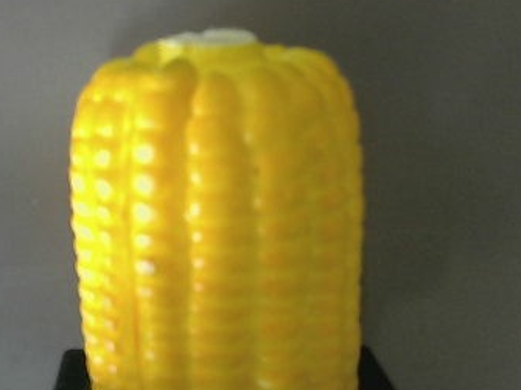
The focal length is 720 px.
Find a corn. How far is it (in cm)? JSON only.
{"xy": [218, 212], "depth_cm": 10.5}
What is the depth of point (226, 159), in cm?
10.4
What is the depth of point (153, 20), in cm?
14.6
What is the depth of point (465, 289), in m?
0.159
